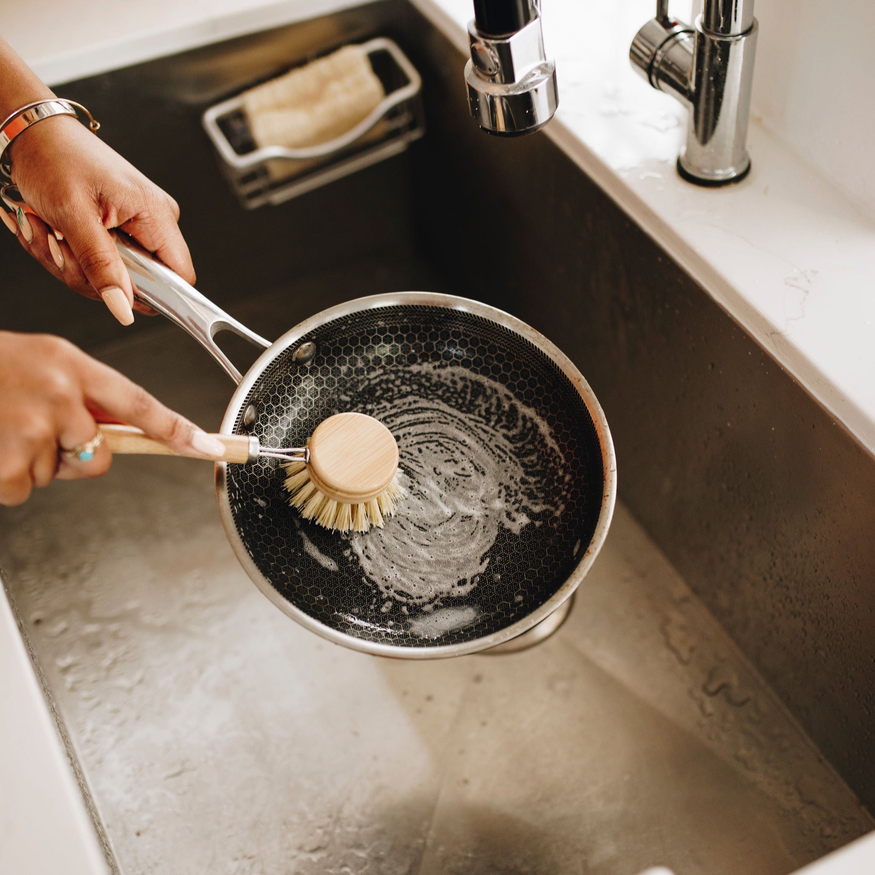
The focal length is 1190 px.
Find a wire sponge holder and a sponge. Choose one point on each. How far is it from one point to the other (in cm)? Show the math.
Wire sponge holder: pixel (331, 154), depth ≈ 90.1 cm
Sponge: pixel (313, 100), depth ≈ 87.7 cm
Difference across the image ≈ 3.6 cm
Depth difference = 90.1 - 87.7 = 2.4 cm
Straight-line distance = √(difference across the image² + depth difference²) = √(3.6² + 2.4²) = 4.3 cm
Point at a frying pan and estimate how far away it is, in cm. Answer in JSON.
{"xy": [450, 447], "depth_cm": 68.1}
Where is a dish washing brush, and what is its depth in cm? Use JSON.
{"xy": [314, 468], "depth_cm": 62.0}
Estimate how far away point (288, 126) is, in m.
0.866
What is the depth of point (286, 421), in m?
0.663
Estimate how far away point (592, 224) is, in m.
0.762
